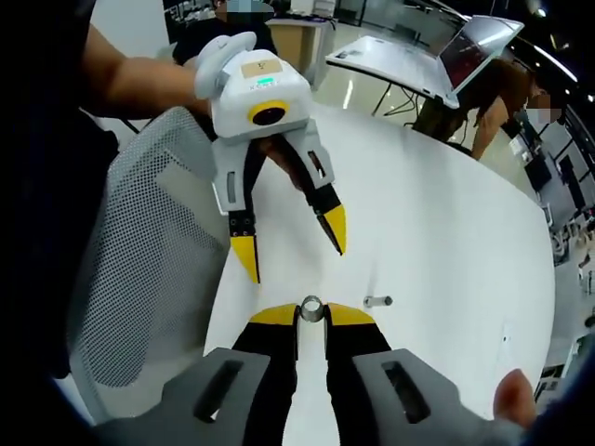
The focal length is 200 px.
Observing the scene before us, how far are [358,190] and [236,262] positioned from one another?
0.214 m

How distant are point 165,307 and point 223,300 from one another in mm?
82

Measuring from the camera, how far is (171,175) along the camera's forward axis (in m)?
0.187

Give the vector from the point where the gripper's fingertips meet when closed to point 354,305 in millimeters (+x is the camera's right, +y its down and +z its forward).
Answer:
(61, 46, 109)

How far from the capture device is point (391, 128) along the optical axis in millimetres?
393

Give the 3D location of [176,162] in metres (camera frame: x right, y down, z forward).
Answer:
(-0.149, -0.069, 0.187)

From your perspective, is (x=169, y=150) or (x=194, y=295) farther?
(x=194, y=295)

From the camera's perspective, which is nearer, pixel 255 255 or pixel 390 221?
pixel 255 255

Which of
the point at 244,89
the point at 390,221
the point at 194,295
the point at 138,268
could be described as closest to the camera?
the point at 244,89

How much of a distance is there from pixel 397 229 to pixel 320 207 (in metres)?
0.175

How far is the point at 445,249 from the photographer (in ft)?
0.908

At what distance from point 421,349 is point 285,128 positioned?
0.328 meters

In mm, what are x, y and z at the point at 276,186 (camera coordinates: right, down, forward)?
(-43, -55, 301)

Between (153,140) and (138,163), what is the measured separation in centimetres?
2.8

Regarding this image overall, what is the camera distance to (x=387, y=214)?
295 millimetres

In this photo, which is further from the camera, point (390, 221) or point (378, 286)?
point (390, 221)

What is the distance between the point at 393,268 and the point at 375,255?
35 mm

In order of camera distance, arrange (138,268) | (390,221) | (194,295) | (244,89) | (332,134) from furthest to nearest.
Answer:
1. (332,134)
2. (390,221)
3. (194,295)
4. (138,268)
5. (244,89)

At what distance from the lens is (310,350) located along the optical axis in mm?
206

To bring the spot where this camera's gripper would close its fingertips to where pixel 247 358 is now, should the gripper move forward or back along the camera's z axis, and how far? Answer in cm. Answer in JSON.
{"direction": "back", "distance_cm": 7.1}

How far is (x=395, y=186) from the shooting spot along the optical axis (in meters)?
0.320

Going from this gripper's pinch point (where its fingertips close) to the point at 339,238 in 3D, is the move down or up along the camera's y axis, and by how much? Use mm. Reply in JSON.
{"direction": "up", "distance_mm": 47}

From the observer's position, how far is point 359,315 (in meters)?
0.091

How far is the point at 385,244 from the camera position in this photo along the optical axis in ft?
0.895

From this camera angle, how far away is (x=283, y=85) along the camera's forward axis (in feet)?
0.301

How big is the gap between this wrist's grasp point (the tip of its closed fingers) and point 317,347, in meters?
0.126

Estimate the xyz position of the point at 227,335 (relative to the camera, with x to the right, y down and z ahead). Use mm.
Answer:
(-98, 145, 206)
